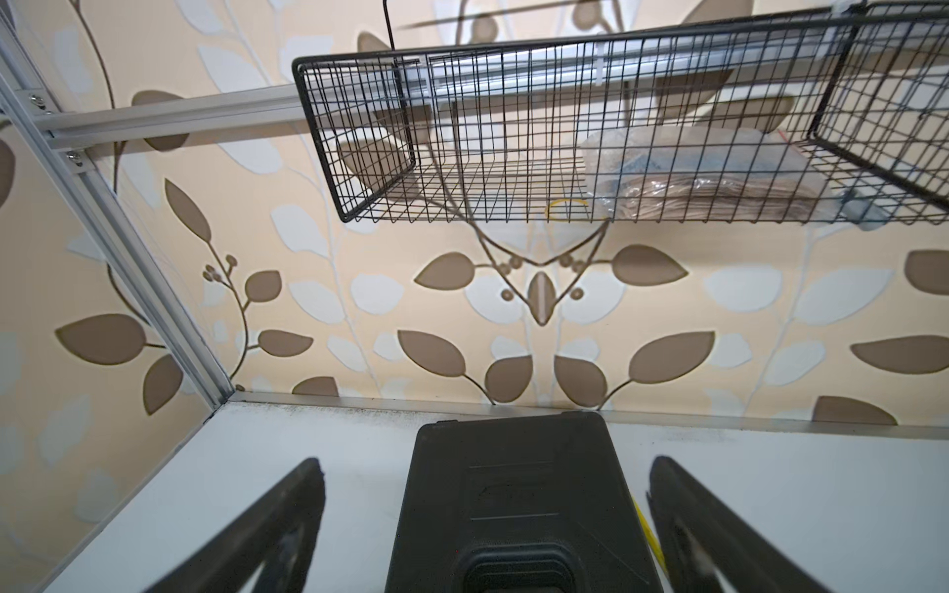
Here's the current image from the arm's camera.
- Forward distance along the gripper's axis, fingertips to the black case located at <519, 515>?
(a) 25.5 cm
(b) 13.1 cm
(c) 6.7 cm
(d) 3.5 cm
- (b) 13.1 cm
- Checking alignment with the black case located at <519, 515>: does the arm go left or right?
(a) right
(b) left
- (a) right
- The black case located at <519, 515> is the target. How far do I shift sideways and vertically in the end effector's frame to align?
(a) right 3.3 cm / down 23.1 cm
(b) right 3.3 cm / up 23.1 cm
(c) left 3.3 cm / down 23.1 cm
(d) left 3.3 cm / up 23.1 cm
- (a) right 3.3 cm / down 23.1 cm
